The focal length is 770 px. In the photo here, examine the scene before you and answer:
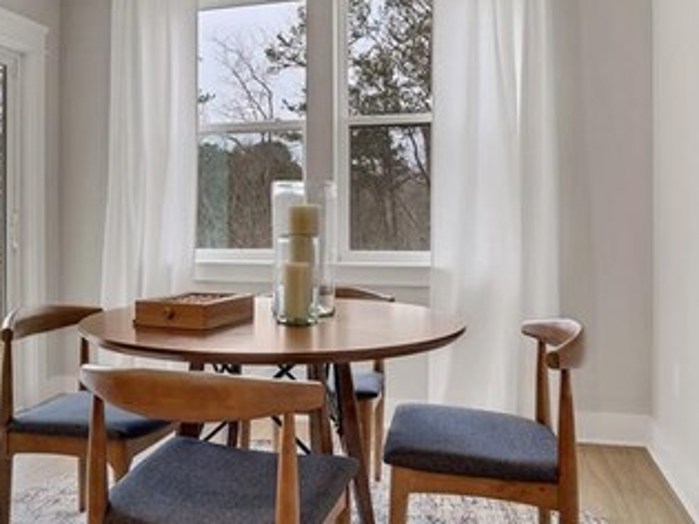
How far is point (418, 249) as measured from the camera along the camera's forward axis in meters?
3.89

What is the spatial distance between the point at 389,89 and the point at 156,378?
2739mm

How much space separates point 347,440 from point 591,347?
1747 mm

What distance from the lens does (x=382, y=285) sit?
3.85 metres

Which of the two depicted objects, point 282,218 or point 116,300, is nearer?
point 282,218

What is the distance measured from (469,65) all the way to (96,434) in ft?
8.62

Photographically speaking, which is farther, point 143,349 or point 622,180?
point 622,180

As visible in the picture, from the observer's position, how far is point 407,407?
7.67ft

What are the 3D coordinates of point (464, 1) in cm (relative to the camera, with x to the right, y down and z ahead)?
(51, -120, 359)

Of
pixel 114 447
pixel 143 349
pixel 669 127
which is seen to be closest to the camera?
pixel 143 349

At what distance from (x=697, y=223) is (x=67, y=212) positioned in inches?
119

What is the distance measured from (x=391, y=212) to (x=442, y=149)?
44 cm

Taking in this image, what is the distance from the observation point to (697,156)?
2.89m

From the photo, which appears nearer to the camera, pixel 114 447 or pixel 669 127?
pixel 114 447

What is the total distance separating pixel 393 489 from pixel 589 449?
76.6 inches

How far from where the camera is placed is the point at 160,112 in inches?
151

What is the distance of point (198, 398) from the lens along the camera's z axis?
1.42 metres

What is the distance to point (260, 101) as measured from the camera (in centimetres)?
399

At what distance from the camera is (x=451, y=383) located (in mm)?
3678

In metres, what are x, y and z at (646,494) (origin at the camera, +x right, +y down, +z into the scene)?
(1.07, 0.85, 3.13)

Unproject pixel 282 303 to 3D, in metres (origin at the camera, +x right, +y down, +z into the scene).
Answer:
(-0.19, 0.11, 2.11)

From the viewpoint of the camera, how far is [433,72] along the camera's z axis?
365 cm

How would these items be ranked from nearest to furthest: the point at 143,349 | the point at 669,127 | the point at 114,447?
1. the point at 143,349
2. the point at 114,447
3. the point at 669,127
